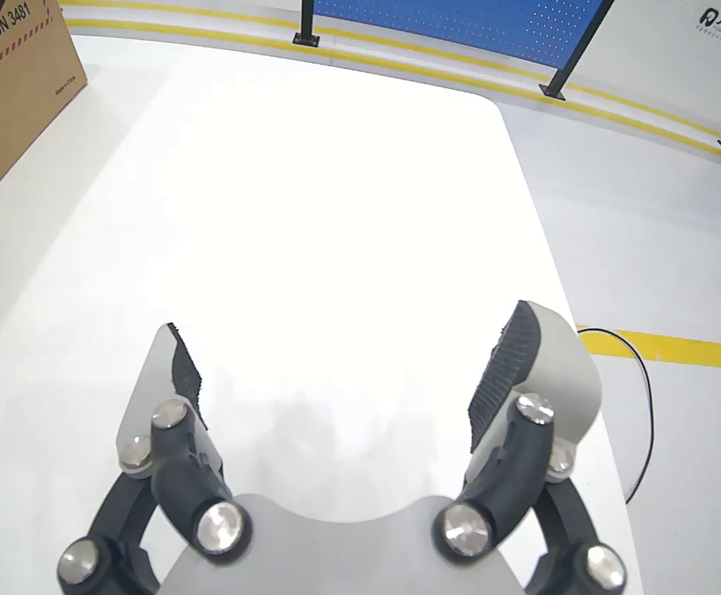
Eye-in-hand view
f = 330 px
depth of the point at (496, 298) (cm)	25.9
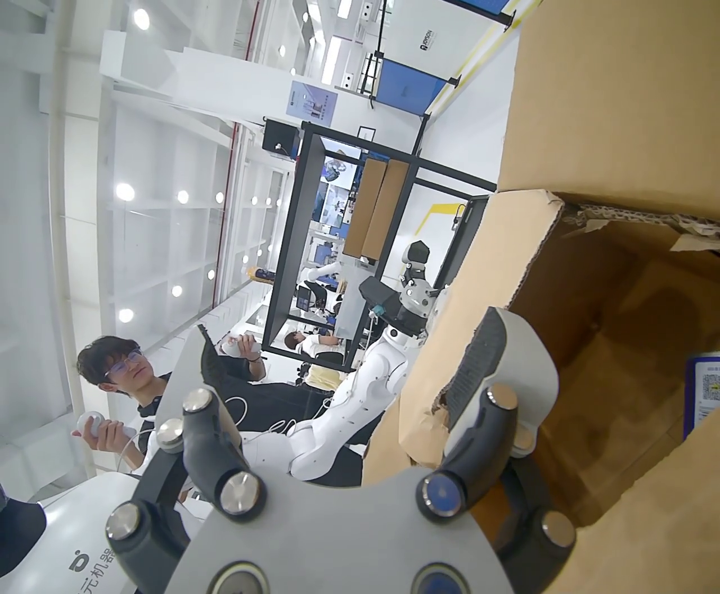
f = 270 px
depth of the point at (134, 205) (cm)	371.7
